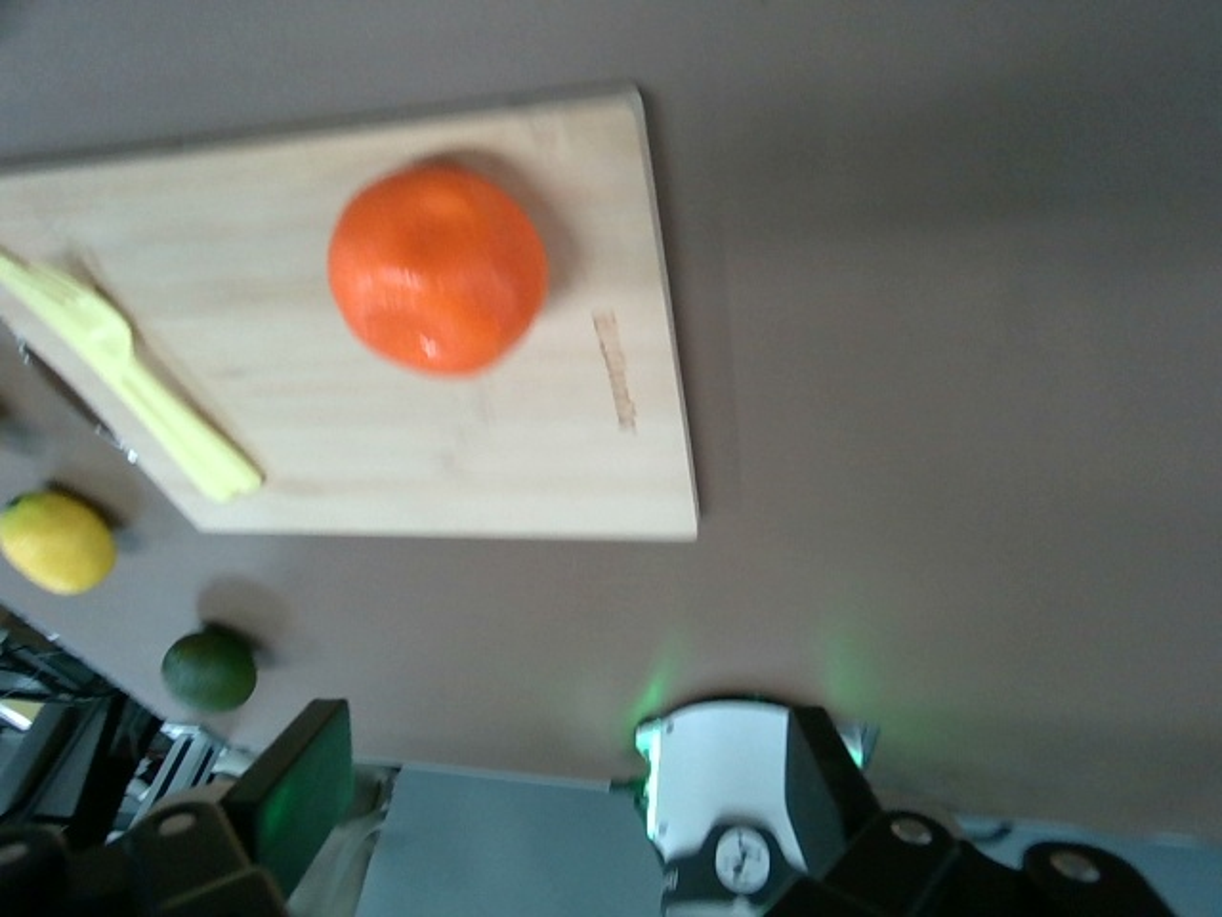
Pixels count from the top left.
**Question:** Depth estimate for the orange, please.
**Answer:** 9.4 in

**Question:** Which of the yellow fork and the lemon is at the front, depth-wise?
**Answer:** the yellow fork

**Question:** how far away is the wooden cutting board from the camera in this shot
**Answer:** 15.2 in

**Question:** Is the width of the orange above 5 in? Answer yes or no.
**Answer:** no

